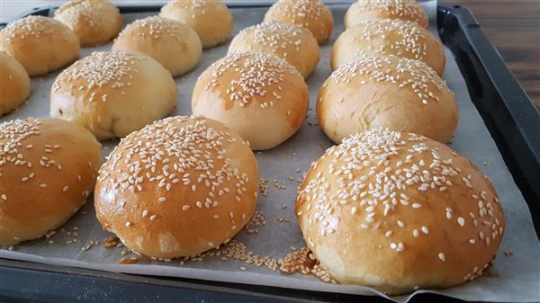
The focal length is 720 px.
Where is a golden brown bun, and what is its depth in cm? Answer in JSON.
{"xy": [399, 213], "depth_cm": 31.3}
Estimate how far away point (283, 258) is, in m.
0.339
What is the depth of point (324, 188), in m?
0.339
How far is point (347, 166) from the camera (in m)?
0.339
